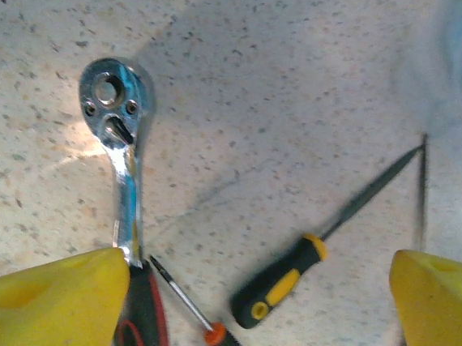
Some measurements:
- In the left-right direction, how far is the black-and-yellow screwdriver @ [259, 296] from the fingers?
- right 1 mm
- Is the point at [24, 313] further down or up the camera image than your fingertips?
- down
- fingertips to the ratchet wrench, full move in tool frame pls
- left 53 mm; up 41 mm; forward 46 mm
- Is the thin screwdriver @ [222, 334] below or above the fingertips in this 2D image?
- below
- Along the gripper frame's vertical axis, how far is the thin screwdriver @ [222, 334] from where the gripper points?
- down 73 mm
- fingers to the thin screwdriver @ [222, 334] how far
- 80 mm
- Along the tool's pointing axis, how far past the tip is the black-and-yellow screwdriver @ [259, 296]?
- 38 mm
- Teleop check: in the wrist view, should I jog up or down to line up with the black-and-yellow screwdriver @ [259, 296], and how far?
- down 61 mm
